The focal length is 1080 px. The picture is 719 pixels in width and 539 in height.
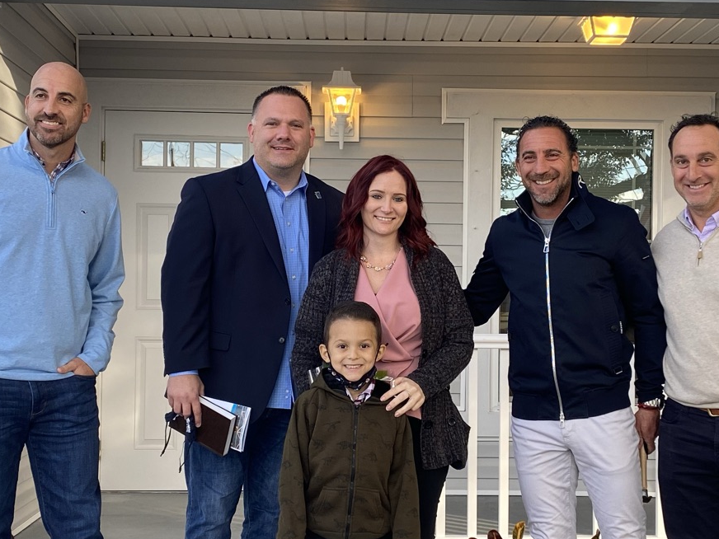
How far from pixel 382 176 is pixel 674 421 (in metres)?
1.04

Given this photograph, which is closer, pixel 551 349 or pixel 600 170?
pixel 551 349

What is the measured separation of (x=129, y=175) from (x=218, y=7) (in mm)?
1709

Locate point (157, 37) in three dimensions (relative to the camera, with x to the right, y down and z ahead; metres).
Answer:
(-1.12, -1.29, 6.11)

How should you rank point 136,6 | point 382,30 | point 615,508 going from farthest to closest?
point 382,30
point 136,6
point 615,508

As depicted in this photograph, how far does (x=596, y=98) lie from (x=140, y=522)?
3.43 meters

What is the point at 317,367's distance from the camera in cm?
288

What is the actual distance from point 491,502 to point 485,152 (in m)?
1.99

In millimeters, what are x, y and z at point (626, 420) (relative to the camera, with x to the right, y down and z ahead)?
(735, 417, 2926)

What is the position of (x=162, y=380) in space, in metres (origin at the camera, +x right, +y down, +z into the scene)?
(-1.12, 0.64, 6.14)

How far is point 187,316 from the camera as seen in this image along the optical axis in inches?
122

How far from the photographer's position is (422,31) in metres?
5.89

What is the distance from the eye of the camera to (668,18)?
510 centimetres

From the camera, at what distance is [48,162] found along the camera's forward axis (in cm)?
311

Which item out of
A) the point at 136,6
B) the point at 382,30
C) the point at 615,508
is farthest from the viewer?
the point at 382,30

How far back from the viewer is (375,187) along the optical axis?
2.86m

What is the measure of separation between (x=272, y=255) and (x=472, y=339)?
653mm

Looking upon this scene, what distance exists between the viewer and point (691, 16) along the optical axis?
4.71 meters

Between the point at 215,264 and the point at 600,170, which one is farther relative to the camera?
the point at 600,170

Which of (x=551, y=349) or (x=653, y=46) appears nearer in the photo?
(x=551, y=349)

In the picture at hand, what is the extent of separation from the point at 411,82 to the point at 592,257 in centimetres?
347

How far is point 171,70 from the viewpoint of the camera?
6184mm

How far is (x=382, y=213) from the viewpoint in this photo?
2.87 metres
